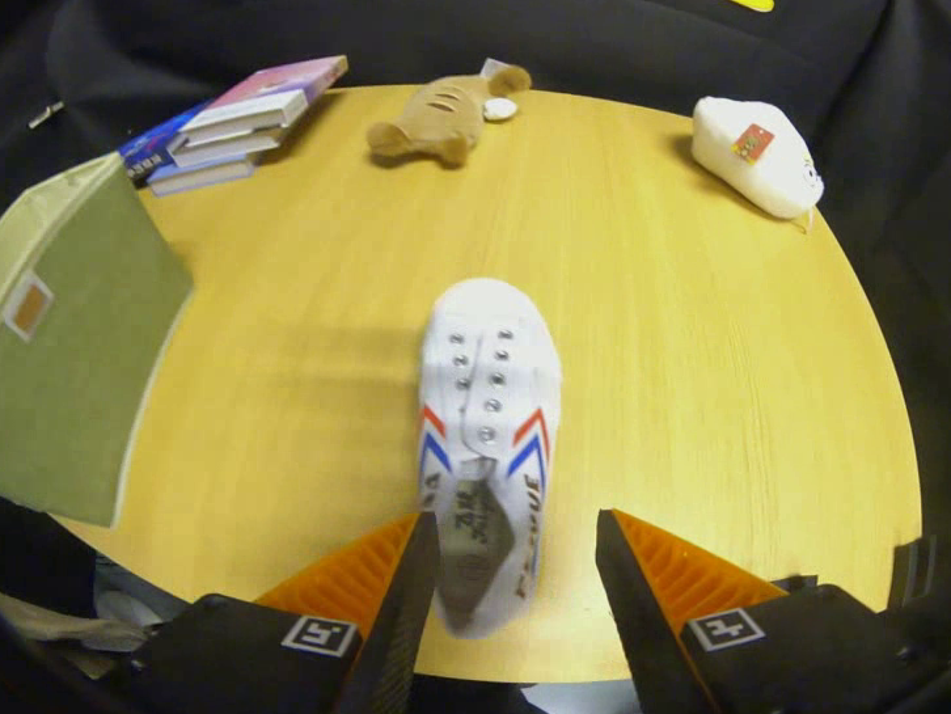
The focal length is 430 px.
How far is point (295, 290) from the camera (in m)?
0.320
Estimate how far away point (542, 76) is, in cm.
60.1
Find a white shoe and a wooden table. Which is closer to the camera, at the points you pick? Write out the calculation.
White shoe: pixel (489, 414), depth ≈ 22.4 cm
Wooden table: pixel (717, 388), depth ≈ 29.3 cm
Compare the depths: 22.4 < 29.3
Closer: white shoe
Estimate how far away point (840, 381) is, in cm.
30.4
